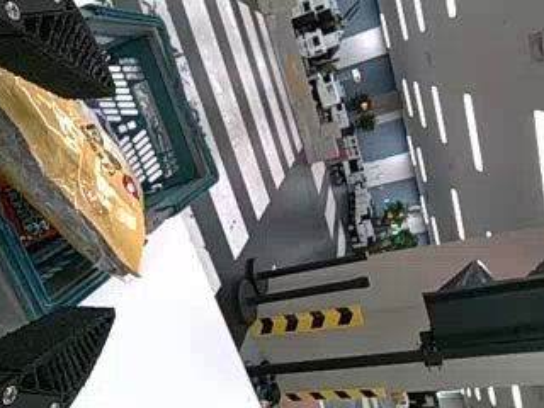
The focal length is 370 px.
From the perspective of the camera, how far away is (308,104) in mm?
7243

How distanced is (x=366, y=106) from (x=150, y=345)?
13822 millimetres

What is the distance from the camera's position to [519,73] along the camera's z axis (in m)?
3.927

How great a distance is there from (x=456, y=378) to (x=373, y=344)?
1.837 feet

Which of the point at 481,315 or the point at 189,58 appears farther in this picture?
the point at 189,58

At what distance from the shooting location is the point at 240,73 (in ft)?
12.787

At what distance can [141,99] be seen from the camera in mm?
447

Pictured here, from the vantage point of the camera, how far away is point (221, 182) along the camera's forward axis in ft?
9.128

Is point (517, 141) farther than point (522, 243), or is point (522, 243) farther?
point (517, 141)

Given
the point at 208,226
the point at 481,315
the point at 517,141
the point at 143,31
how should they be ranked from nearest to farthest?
the point at 143,31, the point at 481,315, the point at 208,226, the point at 517,141

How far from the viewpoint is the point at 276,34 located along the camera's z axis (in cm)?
635.7

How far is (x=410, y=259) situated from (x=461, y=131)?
4745mm

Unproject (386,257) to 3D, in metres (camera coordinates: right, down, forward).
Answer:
(0.943, 0.443, 3.103)

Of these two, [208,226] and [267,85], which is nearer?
[208,226]

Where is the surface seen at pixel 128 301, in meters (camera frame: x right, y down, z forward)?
(-0.197, 0.134, 0.494)

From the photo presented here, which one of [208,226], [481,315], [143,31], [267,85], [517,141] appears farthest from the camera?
[267,85]

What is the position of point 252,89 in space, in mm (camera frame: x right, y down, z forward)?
(-229, -1315, 4203)

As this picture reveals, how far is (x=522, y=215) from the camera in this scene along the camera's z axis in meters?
4.704

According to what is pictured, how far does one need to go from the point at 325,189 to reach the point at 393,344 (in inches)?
221.36

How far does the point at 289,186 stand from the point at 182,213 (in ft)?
9.578

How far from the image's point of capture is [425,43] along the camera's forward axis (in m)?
7.830

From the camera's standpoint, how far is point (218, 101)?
310.5 cm

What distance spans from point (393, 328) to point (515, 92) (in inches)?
125.01
